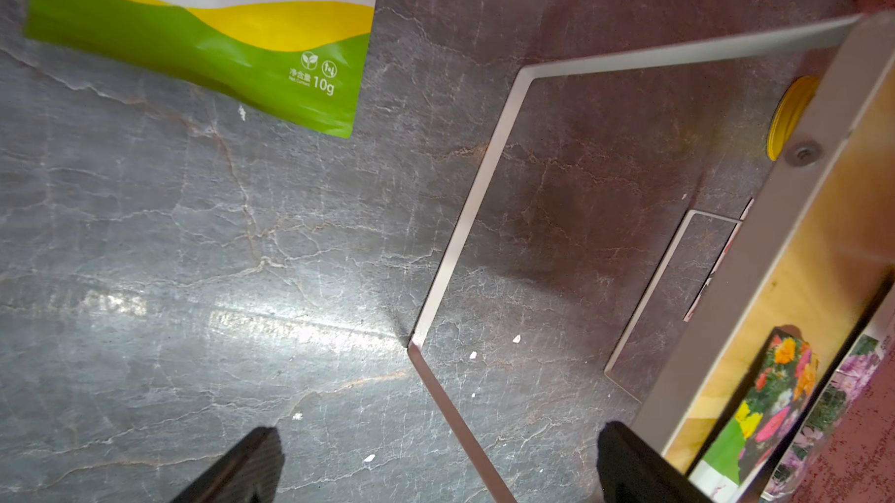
What's the lateral misalignment of the green seed bag at (x=214, y=25) relative to the jaws? Answer: left: 0.095 metres
Would a 0.06 metres advance of the TCP along its approach vector fall short of the green seed bag at (x=214, y=25)? Answer: yes
